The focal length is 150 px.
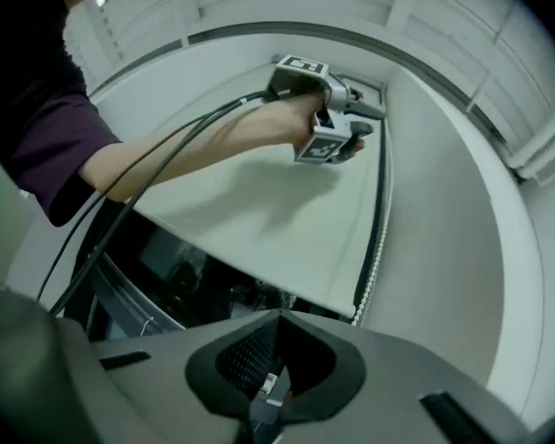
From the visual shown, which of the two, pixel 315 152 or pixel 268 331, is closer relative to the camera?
pixel 268 331

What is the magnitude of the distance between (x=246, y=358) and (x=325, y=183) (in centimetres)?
37.6

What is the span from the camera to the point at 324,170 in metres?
0.38

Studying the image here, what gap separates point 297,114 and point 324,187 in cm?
21.6

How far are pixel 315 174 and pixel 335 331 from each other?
0.37 metres

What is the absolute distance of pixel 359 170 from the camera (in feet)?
1.30

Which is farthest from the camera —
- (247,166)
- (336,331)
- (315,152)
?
(247,166)

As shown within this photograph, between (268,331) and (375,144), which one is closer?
(268,331)

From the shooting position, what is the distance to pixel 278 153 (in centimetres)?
39.9

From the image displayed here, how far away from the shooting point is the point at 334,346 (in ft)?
0.18

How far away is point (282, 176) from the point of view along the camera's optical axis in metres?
0.36

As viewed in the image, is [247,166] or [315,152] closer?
[315,152]

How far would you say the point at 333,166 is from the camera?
0.39 meters

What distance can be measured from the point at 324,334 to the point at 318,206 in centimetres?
29.8

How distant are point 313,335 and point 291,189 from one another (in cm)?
31.8

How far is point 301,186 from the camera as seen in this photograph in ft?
1.17

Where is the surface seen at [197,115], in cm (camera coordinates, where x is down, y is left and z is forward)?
(-41.4, 30.7, 47.1)

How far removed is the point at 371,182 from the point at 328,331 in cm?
43.3

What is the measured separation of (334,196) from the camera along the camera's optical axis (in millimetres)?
351

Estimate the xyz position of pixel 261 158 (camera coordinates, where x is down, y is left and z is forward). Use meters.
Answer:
(-0.174, 0.044, 0.388)

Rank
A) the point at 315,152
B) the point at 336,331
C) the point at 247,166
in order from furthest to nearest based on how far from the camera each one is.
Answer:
the point at 247,166 → the point at 315,152 → the point at 336,331

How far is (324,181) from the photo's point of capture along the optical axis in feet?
1.21

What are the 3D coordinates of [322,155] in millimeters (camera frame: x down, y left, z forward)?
(-90, -59, 187)
